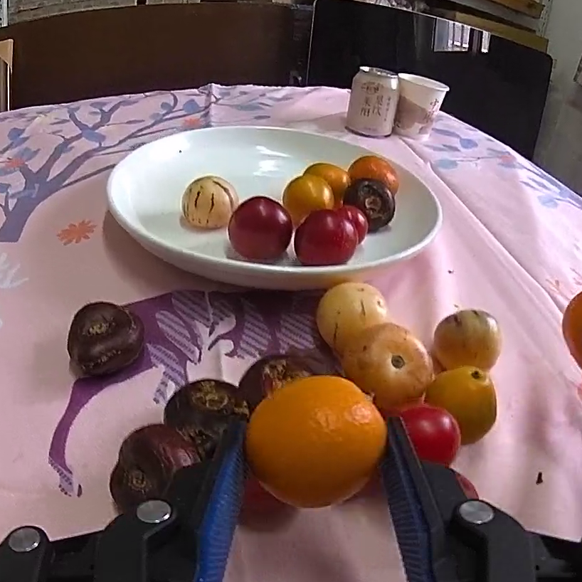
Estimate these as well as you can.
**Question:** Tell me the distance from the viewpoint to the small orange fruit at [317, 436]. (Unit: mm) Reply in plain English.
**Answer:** The depth of the small orange fruit at [317, 436] is 103 mm.

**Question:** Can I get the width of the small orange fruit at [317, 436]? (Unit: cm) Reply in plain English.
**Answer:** Measured across, the small orange fruit at [317, 436] comes to 3.5 cm.

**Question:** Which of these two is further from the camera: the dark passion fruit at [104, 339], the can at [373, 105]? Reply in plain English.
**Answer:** When the dark passion fruit at [104, 339] and the can at [373, 105] are compared by camera distance, the farther is the can.

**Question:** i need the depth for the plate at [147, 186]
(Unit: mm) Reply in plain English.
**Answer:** From where the picture was taken, the plate at [147, 186] is about 324 mm away.

